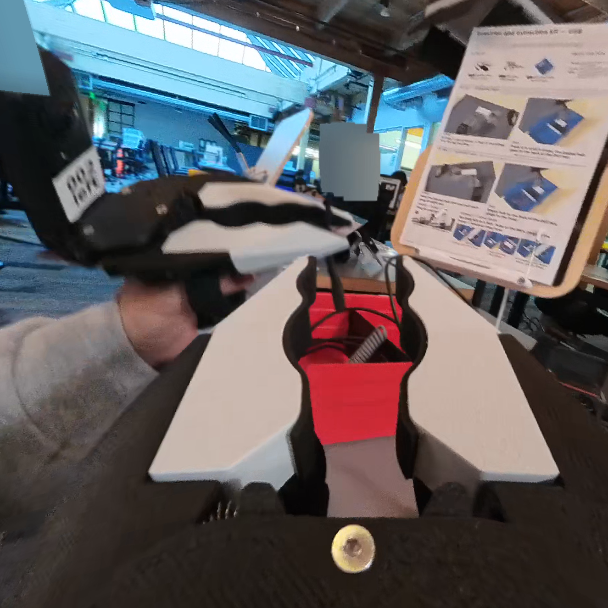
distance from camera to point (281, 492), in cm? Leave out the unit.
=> 31.4
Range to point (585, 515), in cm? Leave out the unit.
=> 5.2
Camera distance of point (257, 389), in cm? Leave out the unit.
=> 8.2
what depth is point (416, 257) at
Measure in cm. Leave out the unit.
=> 66.9
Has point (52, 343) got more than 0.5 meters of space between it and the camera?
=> nope
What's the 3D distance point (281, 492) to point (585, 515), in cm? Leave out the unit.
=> 29.4
